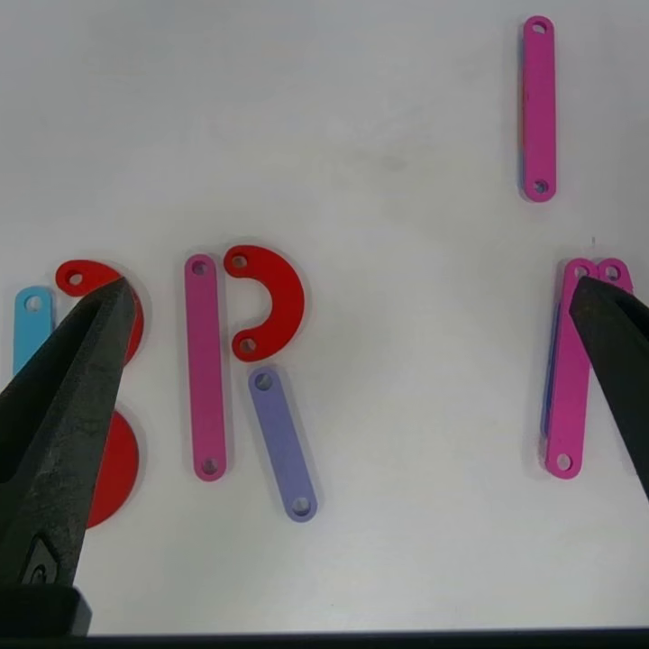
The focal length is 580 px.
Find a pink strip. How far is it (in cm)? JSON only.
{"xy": [200, 280], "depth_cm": 34.0}
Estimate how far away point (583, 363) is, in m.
0.34
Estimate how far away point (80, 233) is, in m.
0.35
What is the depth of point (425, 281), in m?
0.35
